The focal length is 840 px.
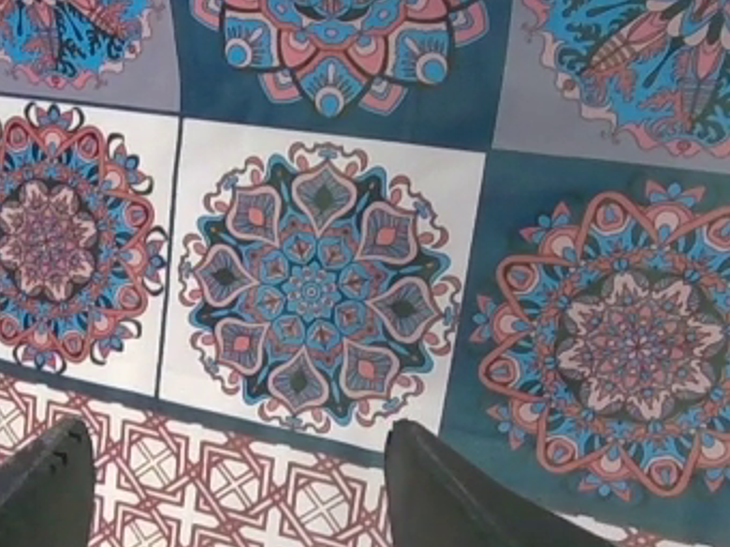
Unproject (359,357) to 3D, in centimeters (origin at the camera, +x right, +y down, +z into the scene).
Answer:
(-0.3, 3.2, 31.6)

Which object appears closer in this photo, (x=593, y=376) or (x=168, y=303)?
(x=593, y=376)

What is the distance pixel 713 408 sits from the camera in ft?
0.948

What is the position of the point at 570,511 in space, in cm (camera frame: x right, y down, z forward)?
(7.2, 8.5, 30.4)

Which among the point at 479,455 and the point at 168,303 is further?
the point at 168,303

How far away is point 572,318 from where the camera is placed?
0.971 ft

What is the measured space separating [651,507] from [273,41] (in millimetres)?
211

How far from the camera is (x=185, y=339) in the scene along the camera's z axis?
33.1 centimetres

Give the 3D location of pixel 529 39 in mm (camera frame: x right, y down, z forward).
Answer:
(53, -76, 289)

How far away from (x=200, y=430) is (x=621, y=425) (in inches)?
6.27

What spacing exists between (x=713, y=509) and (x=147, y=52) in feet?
0.857

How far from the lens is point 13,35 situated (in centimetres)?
33.3

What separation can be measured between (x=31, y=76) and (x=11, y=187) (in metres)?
0.047

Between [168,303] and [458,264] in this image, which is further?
[168,303]

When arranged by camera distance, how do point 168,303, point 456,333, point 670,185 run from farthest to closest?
point 168,303 → point 456,333 → point 670,185

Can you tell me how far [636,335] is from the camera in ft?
0.957

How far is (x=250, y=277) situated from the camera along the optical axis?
0.322 m

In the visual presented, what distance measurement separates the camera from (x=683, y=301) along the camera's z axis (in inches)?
11.30

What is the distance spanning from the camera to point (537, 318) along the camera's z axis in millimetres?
299

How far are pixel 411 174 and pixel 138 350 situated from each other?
132 mm

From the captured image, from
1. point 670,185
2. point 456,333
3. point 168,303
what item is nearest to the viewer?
point 670,185

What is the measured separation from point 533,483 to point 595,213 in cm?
9.7

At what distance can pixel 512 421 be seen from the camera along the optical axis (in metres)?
0.305
